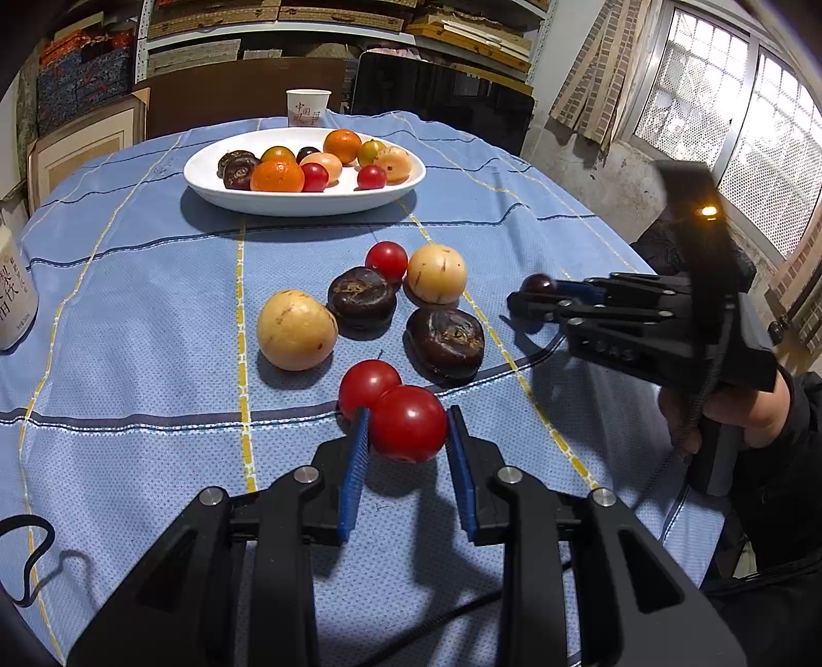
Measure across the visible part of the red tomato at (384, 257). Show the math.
Real size ≈ 2.7 cm
Opposite edges: (371, 248), (405, 272)
Size in the image = sqrt((405 - 371)^2 + (272 - 248)^2) = 42 px
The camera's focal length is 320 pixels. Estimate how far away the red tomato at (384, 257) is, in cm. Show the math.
Distance = focal length * real size / size in the image = 320 * 2.7 / 42 = 20.6 cm
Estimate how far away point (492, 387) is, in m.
0.18
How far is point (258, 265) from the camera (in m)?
0.20
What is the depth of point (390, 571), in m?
0.10
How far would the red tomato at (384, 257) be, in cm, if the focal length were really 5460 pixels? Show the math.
Distance = focal length * real size / size in the image = 5460 * 2.7 / 42 = 351.0 cm
